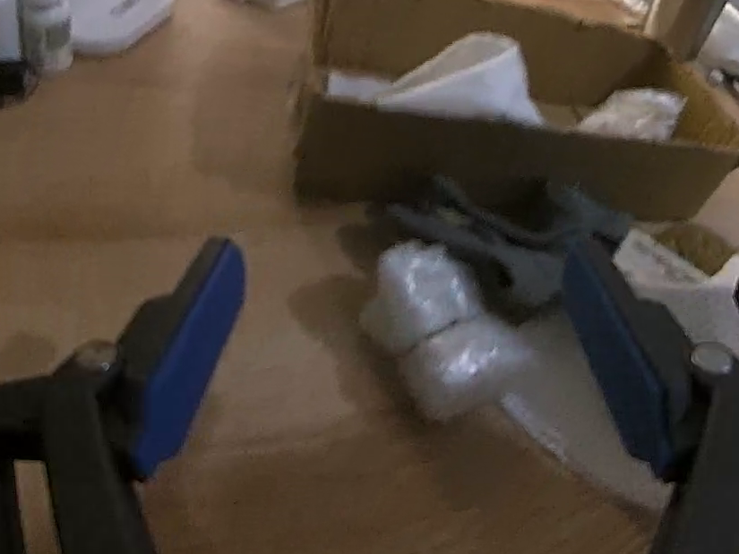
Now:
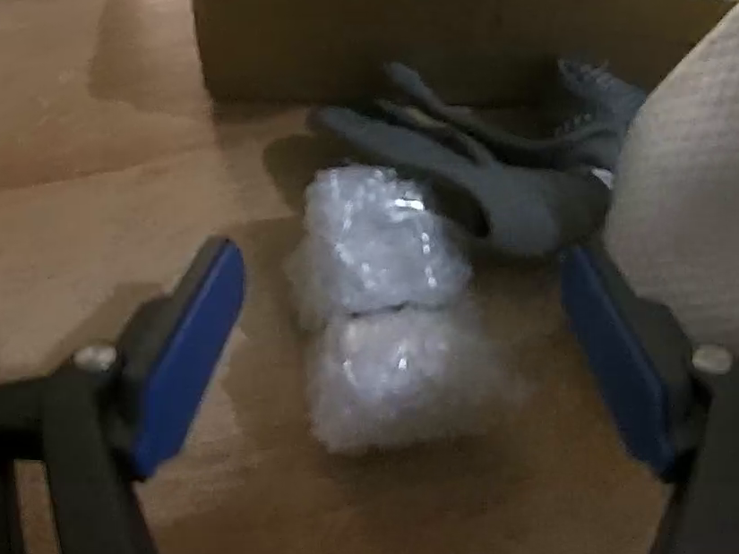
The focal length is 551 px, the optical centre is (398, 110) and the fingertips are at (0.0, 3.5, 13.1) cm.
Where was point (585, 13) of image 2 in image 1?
[569, 152]
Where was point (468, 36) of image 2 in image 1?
[490, 162]
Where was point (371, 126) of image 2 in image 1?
[423, 217]
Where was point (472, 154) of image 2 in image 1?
[491, 239]
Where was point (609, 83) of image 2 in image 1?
[580, 198]
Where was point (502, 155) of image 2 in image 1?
[513, 241]
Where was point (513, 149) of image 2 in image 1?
[519, 237]
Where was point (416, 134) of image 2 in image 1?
[453, 225]
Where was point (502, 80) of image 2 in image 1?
[510, 190]
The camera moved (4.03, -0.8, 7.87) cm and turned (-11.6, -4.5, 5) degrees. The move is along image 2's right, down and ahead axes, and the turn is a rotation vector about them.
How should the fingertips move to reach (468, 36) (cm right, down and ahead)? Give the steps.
Match in image 1: (490, 162)
Lens distortion: small
Corrected for the turn = (490, 162) rotated by (11.6, 4.5, -5) degrees = (535, 40)
Parallax in x = 535 - 468 = 67 px
Pixels from centre = 535 - 398 = 137 px
Depth = (focal length × move right - pixels from centre × move ahead) / parallax = (551 × 4.03 - 137 × 7.87) / 67 = (2220.53 - 1078.19) / 67 = 1142.34 / 67 = 17.0 cm
Right of the camera = (x - centre x) × depth / focal length = (468 - 398) × 17.0 / 551 = 2.2 cm
Down from the camera = (y - centre y) × depth / focal length = (36 - 110) × 17.0 / 551 = -2.3 cm
From the fingertips = (right, down, depth) - fingertips = (2.2, -2.3, 17.0) - (0.0, 3.5, 13.1) = (2.2, -5.8, 3.9) cm
Is that point where the fingertips would close? no
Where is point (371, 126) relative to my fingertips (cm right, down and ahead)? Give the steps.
Match in image 1: (423, 217)
Lens distortion: small
Corrected for the turn = (423, 217) rotated by (11.6, 4.5, -5) degrees = (470, 100)
Parallax in x = 470 - 371 = 99 px
Pixels from centre = 470 - 398 = 72 px
Depth = (focal length × move right - pixels from centre × move ahead) / parallax = (551 × 4.03 - 72 × 7.87) / 99 = (2220.53 - 566.64) / 99 = 1653.89 / 99 = 16.7 cm
Right of the camera = (x - centre x) × depth / focal length = (371 - 398) × 16.7 / 551 = -0.8 cm
Down from the camera = (y - centre y) × depth / focal length = (126 - 110) × 16.7 / 551 = 0.5 cm
From the fingertips = (right, down, depth) - fingertips = (-0.8, 0.5, 16.7) - (0.0, 3.5, 13.1) = (-0.8, -3.0, 3.6) cm
Is that point where the fingertips would close? no
